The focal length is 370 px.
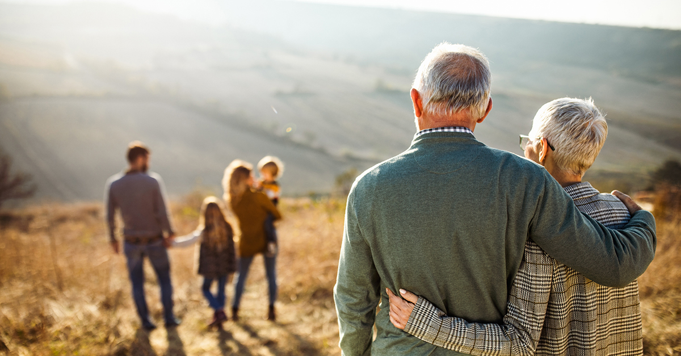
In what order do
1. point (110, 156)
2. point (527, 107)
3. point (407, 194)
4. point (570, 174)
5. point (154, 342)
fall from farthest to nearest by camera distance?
point (110, 156) → point (527, 107) → point (154, 342) → point (570, 174) → point (407, 194)

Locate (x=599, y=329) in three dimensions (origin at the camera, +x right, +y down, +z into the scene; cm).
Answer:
(90, 52, 129)

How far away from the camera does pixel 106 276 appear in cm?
498

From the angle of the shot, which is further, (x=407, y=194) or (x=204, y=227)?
(x=204, y=227)

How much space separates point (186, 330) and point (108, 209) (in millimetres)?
1434

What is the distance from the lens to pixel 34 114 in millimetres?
26844

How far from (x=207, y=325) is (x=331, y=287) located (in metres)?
1.37

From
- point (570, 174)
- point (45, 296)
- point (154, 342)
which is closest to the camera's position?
point (570, 174)

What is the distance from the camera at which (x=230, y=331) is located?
3682 mm

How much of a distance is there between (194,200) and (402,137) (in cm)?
1620

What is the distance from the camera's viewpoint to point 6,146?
2430cm

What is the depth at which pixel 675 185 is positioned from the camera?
521 centimetres

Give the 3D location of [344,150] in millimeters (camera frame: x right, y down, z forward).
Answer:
(261, -1965, 26484)

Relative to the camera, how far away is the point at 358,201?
1188 millimetres

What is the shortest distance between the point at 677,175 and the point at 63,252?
11.2m

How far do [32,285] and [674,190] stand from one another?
314 inches

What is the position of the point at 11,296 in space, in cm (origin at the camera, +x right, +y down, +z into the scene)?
(-330, 119, 376)

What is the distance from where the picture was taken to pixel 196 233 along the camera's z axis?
3.69 meters

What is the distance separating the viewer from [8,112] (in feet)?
85.4

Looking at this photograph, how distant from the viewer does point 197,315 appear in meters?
4.20

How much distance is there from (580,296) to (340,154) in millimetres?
24901

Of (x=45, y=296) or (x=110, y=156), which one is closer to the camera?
(x=45, y=296)

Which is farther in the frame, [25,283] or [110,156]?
[110,156]
